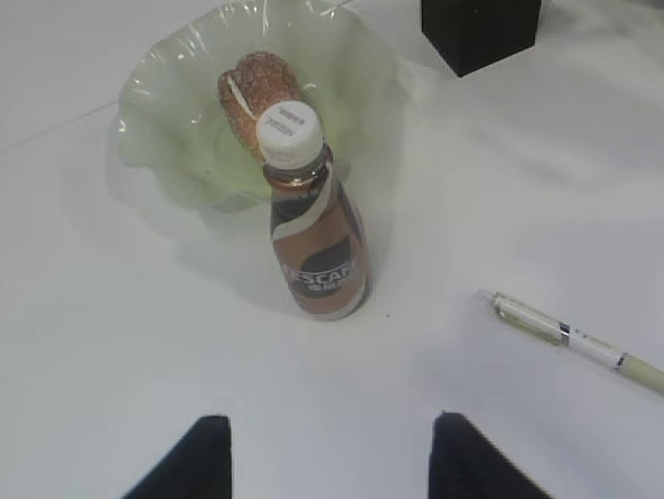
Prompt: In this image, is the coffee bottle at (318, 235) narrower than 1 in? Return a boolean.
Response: False

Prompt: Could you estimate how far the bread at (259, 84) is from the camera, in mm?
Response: About 475 mm.

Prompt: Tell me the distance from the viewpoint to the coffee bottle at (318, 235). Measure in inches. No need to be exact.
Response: About 14 in.

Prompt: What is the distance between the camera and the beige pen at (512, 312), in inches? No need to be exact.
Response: About 16 in.

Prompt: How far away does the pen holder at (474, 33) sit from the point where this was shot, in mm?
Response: About 503 mm.

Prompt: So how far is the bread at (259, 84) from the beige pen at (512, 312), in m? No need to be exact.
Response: About 0.24 m.

